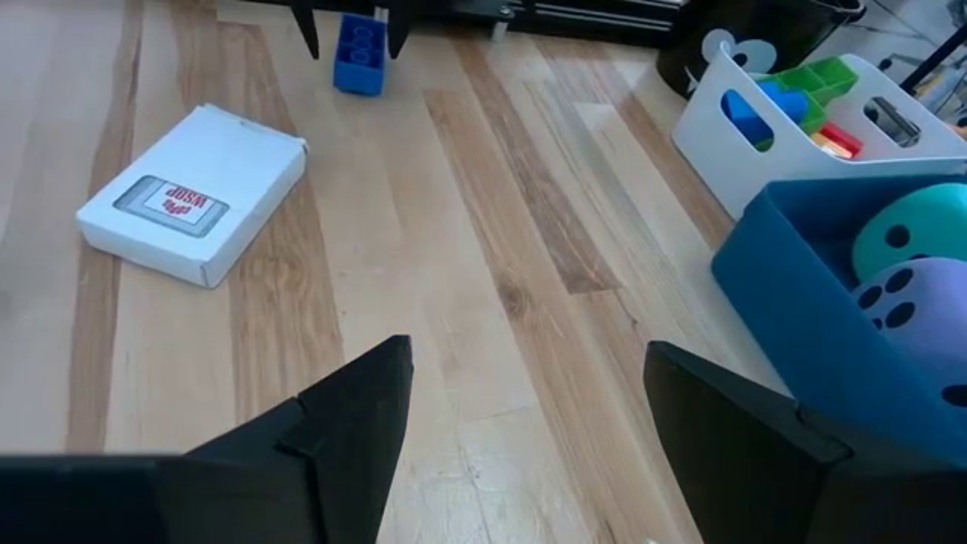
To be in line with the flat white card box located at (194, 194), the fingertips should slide 14.9 centimetres to the left.
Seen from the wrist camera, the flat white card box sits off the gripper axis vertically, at 1.0 centimetres up.
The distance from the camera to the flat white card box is 23.3 centimetres.
